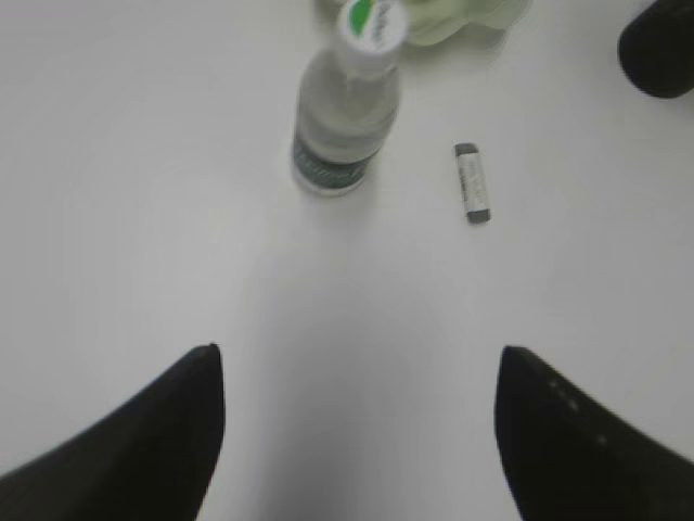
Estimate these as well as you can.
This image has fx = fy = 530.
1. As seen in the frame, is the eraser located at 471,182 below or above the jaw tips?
Above.
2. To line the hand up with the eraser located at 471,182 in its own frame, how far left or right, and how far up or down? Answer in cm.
9.0 centimetres to the right and 2.7 centimetres down.
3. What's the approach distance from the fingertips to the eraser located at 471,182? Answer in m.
0.296 metres.
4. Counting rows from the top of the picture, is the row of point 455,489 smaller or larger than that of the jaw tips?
Larger.
